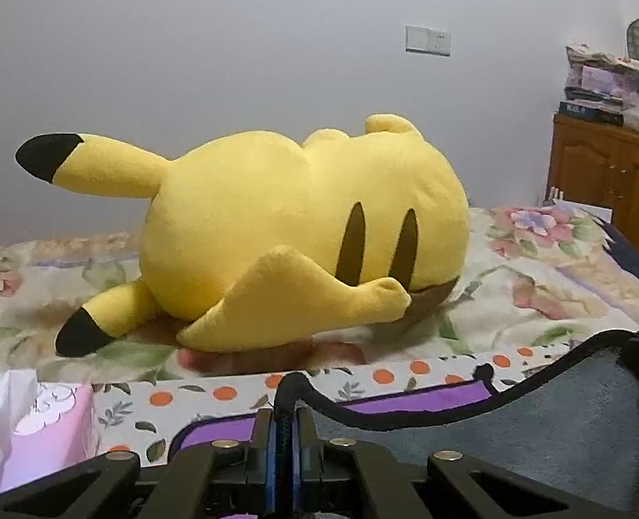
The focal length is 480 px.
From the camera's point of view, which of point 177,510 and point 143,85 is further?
point 143,85

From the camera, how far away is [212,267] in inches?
18.20

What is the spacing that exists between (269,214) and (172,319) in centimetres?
18.8

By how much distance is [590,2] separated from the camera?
63.19 inches

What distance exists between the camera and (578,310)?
0.644 metres

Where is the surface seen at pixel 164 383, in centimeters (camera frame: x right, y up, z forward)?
(-14.2, -11.3, 41.5)

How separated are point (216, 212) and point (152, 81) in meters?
1.125

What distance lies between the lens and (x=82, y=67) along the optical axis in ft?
4.255

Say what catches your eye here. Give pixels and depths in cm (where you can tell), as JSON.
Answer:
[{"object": "towel", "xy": [562, 437], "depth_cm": 20.6}, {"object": "big yellow plush toy", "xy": [303, 249]}, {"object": "tissue box", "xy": [24, 443], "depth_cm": 24.3}]

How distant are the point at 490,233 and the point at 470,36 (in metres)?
1.042

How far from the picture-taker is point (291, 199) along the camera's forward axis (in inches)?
19.66

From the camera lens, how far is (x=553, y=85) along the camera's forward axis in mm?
1702

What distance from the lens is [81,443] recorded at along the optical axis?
27.9cm

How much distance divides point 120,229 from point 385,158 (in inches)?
47.72

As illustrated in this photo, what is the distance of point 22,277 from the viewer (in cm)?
63.4

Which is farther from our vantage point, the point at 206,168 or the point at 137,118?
the point at 137,118

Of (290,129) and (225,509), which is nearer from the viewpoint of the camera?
(225,509)

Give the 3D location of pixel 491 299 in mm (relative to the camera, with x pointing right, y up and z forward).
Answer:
(246, -54, 659)
